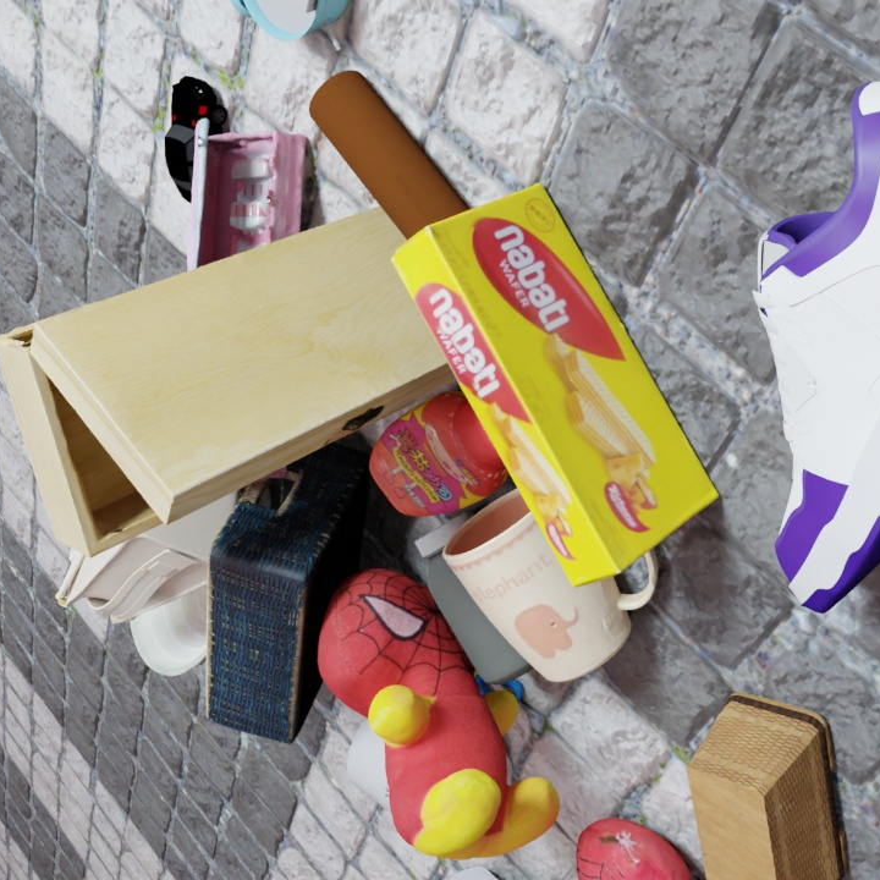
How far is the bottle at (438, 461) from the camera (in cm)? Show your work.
Opposite edges: (381, 491), (486, 432)
Physical size ≈ 7.6 cm
Size in the image = sqrt((486 - 381)^2 + (491 - 432)^2) = 120 px
Focal length ≈ 1120 px
Distance = focal length * physical size / size in the image = 1120 * 7.6 / 120 = 70.9 cm
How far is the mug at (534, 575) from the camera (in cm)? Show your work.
Opposite edges: (488, 505), (623, 646)
Physical size ≈ 11.7 cm
Size in the image = sqrt((623 - 488)^2 + (646 - 505)^2) = 195 px
Distance = focal length * physical size / size in the image = 1120 * 11.7 / 195 = 67.2 cm
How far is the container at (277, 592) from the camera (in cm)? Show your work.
Opposite edges: (334, 442), (241, 731)
Physical size ≈ 22.3 cm
Size in the image = sqrt((334 - 241)^2 + (731 - 442)^2) = 304 px
Distance = focal length * physical size / size in the image = 1120 * 22.3 / 304 = 82.2 cm
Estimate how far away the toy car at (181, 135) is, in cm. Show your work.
Opposite edges: (204, 80), (185, 200)
Physical size ≈ 8.6 cm
Size in the image = sqrt((204 - 185)^2 + (200 - 80)^2) = 121 px
Distance = focal length * physical size / size in the image = 1120 * 8.6 / 121 = 79.6 cm
